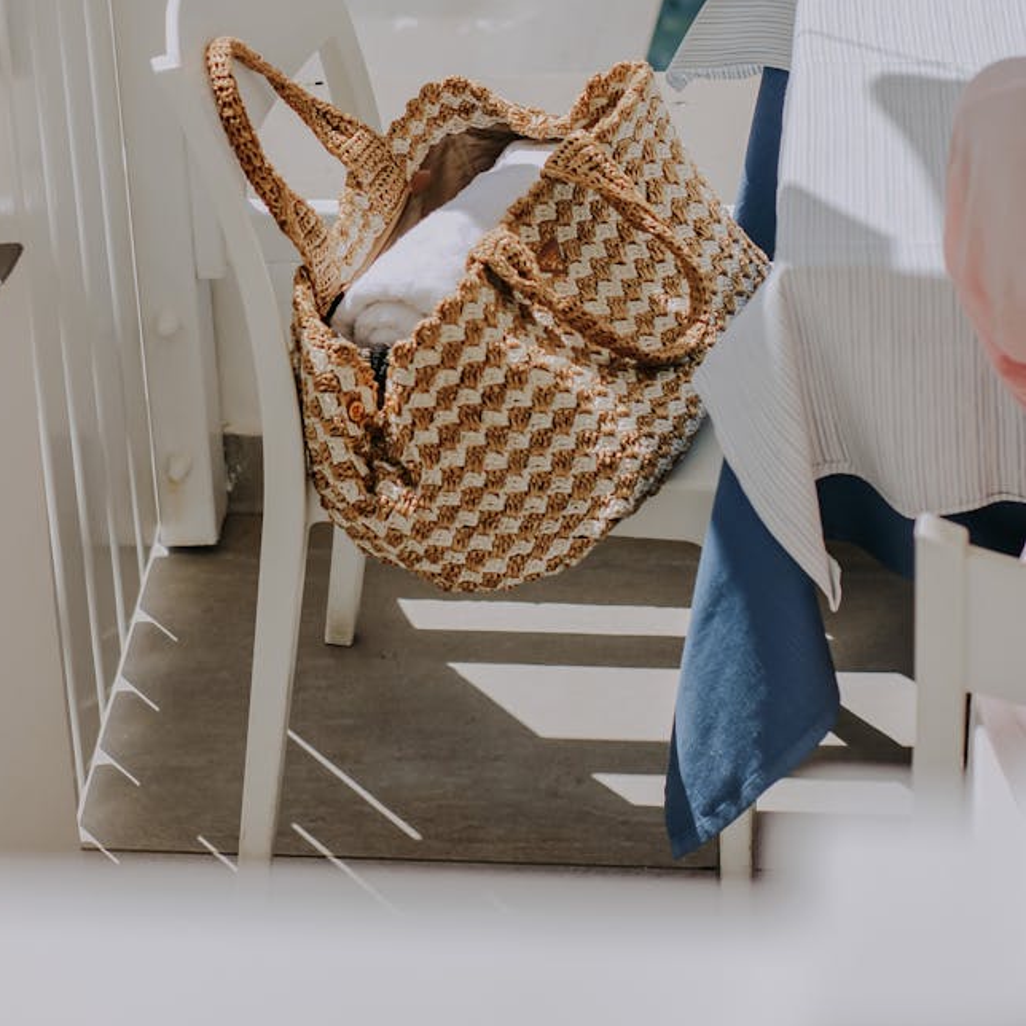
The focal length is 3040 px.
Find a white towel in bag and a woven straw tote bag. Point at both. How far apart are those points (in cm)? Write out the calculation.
White towel in bag: pixel (434, 252), depth ≈ 261.8 cm
Woven straw tote bag: pixel (512, 327), depth ≈ 252.9 cm
Gap across the image ≈ 8.8 cm
Depth gap = 261.8 - 252.9 = 8.9 cm
Distance = √(gap across the image² + depth gap²) = √(8.8² + 8.9²) = 12.5 cm
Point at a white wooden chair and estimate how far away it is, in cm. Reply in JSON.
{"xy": [297, 29], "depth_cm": 276.1}
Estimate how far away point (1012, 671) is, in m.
1.934
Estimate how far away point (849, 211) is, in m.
2.344
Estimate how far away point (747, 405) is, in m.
2.337
